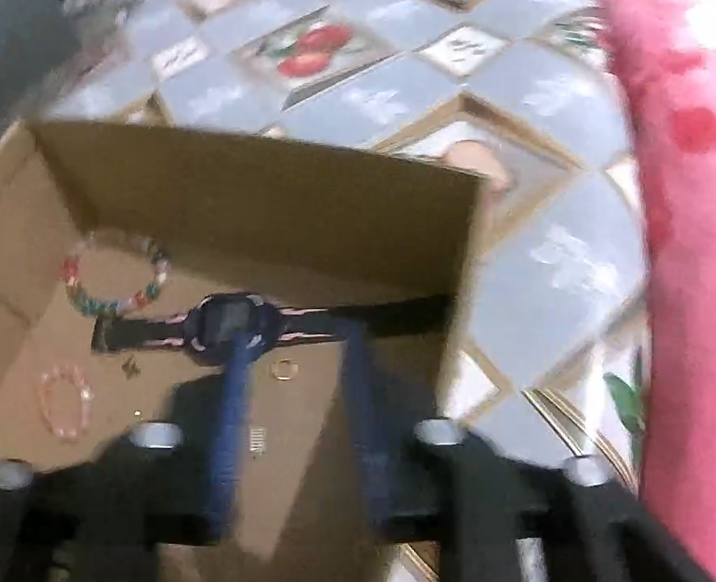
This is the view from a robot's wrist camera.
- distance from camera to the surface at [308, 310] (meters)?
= 0.296
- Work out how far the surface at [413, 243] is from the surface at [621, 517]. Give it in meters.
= 0.196
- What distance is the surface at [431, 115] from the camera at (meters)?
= 0.365
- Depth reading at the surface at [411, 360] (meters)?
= 0.275
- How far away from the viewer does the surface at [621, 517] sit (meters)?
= 0.064
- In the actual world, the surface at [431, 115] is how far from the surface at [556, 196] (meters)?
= 0.123
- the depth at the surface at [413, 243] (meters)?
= 0.250
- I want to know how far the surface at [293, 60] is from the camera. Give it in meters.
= 0.428
